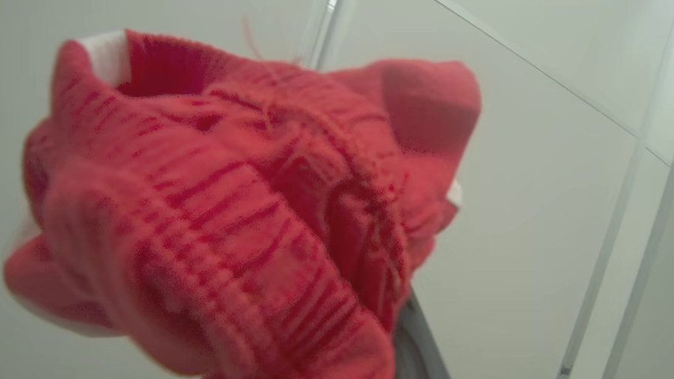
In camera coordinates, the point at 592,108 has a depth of 81.8 centimetres.
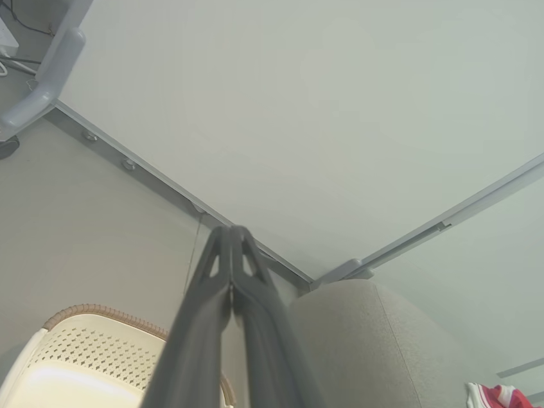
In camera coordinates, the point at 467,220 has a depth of 91.1 centimetres.
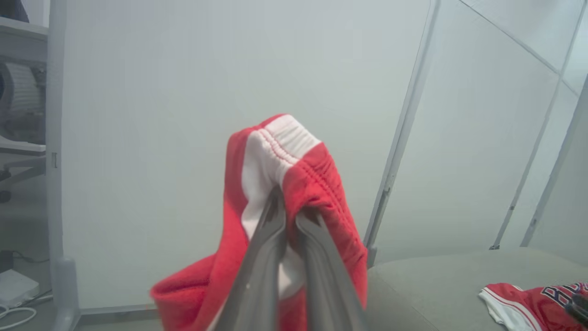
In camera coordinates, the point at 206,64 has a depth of 50.2 centimetres.
